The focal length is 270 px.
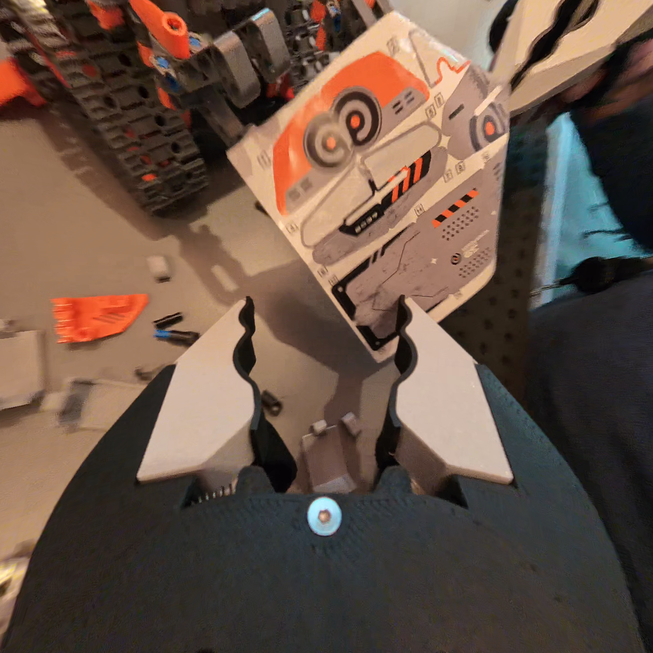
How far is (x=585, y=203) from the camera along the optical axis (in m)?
2.262

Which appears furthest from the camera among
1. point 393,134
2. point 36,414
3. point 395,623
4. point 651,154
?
point 651,154

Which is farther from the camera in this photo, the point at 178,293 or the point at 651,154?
the point at 651,154

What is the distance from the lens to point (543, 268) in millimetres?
1992

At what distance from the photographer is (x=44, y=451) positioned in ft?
0.441

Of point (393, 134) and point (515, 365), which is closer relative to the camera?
point (393, 134)

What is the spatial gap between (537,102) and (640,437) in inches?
8.18

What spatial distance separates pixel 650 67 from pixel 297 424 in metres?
0.349

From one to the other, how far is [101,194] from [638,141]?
17.62 inches

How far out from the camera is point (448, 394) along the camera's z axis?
3.07 inches

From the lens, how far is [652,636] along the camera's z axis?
0.154m

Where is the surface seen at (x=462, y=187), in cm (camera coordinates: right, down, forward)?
(6.5, -6.7, 13.2)

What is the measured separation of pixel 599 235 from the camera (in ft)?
7.131

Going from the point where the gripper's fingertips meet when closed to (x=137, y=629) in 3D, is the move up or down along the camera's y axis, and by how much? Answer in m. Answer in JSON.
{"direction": "down", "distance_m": 0.057}

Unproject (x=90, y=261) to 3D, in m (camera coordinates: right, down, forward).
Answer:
(-0.137, -0.038, 0.159)

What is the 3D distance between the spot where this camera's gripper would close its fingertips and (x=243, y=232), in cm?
8.8

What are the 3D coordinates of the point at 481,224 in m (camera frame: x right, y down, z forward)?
(0.080, -0.053, 0.142)

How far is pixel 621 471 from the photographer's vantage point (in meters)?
0.166

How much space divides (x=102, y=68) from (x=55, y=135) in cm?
8.1

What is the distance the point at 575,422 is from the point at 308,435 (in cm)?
18.5

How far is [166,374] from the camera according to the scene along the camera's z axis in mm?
85

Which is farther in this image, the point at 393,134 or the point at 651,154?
the point at 651,154

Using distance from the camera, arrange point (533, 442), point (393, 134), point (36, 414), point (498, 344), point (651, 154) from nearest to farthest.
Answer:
point (533, 442)
point (393, 134)
point (36, 414)
point (498, 344)
point (651, 154)

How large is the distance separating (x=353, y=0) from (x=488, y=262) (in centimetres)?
13.7

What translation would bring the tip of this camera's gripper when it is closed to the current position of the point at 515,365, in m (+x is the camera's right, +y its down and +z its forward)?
(0.152, 0.047, 0.068)

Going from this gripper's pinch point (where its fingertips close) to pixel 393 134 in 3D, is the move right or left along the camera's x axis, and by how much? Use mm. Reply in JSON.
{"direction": "right", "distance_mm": 28}

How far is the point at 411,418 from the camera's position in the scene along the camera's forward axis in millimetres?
71
